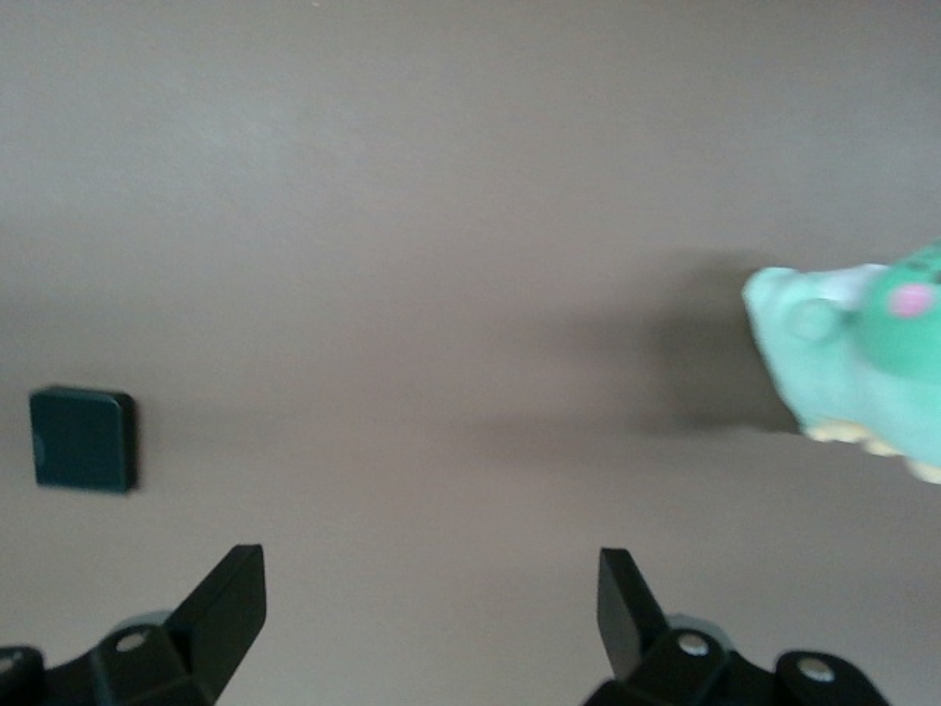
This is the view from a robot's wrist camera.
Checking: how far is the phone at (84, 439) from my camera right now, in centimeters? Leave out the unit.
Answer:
44.3
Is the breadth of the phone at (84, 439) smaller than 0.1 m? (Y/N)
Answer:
Y
